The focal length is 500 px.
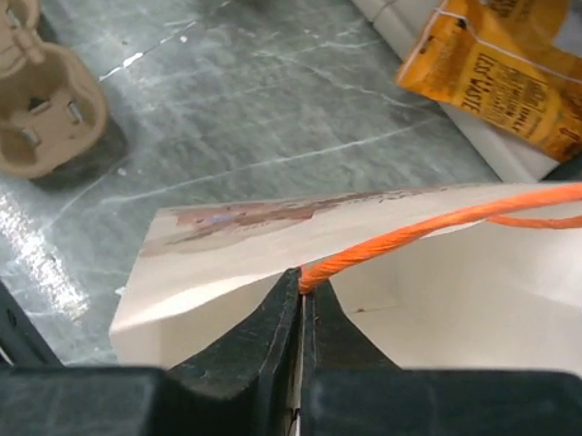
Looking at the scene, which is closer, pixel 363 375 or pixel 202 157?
pixel 363 375

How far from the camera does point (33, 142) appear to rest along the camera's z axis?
0.453m

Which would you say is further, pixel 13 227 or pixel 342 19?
pixel 342 19

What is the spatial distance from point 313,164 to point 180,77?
0.151 metres

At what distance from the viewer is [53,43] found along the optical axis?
47.5cm

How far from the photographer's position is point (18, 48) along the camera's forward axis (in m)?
0.427

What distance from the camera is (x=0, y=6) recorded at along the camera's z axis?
0.472 meters

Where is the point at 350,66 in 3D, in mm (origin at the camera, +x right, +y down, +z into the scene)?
(60, -153, 500)

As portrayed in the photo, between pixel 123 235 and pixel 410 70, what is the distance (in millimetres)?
295

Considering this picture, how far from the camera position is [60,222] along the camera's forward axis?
17.61 inches

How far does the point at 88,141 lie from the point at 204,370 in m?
0.383

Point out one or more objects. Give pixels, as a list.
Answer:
- paper bag (465,287)

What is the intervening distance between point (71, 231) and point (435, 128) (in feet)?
1.169

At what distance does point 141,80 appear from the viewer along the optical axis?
47.7 cm

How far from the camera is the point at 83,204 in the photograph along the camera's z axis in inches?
17.78

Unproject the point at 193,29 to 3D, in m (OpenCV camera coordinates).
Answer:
(-0.094, -0.183, 0.491)

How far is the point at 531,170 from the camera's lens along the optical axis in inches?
18.51

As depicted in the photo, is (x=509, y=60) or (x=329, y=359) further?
(x=509, y=60)
